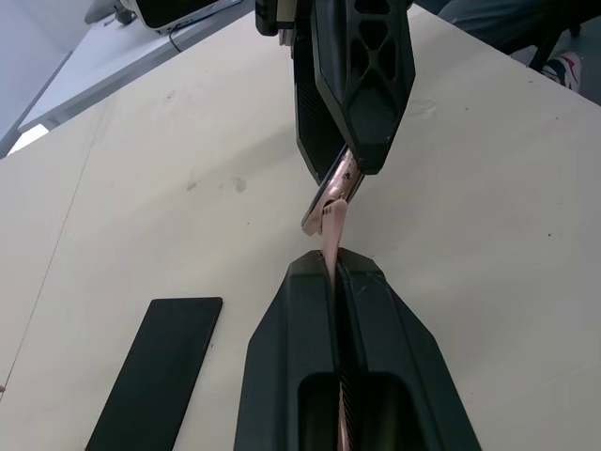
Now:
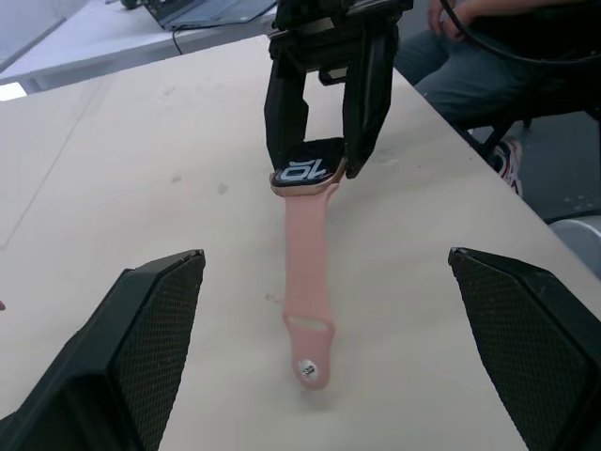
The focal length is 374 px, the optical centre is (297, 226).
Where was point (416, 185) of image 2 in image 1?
[465, 131]
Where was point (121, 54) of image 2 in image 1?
[125, 71]
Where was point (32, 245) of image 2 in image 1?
[60, 288]
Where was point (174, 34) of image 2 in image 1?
[170, 36]
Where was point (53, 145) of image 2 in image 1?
[70, 178]
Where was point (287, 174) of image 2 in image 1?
moved
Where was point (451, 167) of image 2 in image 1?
[505, 99]
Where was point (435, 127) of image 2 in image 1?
[473, 55]
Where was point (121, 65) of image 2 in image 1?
[128, 81]
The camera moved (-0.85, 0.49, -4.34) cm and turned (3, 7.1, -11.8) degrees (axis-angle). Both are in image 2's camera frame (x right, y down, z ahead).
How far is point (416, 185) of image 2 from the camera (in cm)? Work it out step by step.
In image 1: (465, 131)
Lens distortion: small
Without the rotation = (465, 131) rotated by (-3, -7.1, 11.8) degrees = (424, 185)
Parallax in x = 424 − 416 = 8 px, too small to triangulate
Estimated depth ≈ 27.1 cm
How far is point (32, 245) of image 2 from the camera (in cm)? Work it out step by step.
In image 1: (60, 288)
Lens distortion: small
Without the rotation = (60, 288) rotated by (-3, -7.1, 11.8) degrees = (-24, 255)
Parallax in x = -24 − 32 = -56 px
Pixels from centre = -24 − 297 = -321 px
Depth = (focal length × move right − pixels from centre × move ahead) / parallax = (374 × (-0.85) − (-321) × (-4.34)) / (-56) = (-317.9 − 1393.14) / (-56) = -1711.04 / (-56) = 30.6 cm
